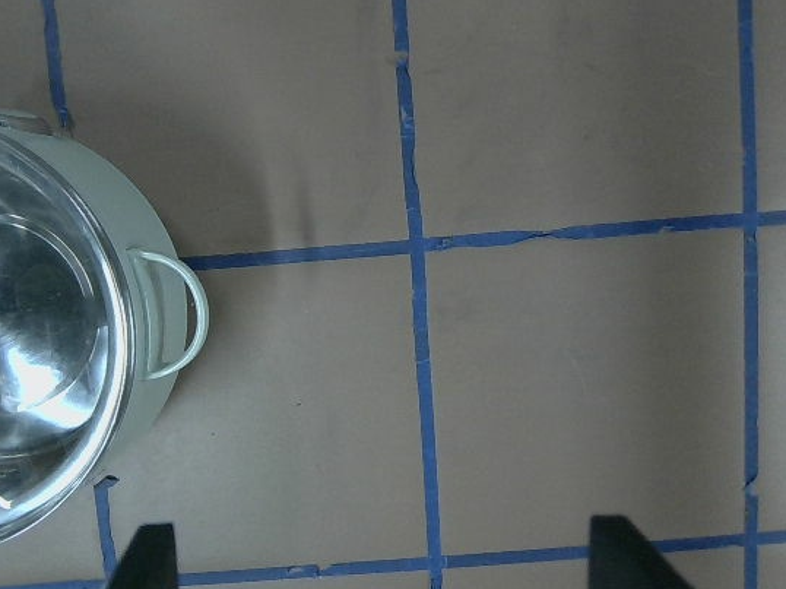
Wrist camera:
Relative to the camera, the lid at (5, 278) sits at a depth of 18 inches.
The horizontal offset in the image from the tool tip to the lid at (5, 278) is 9 inches to the left.
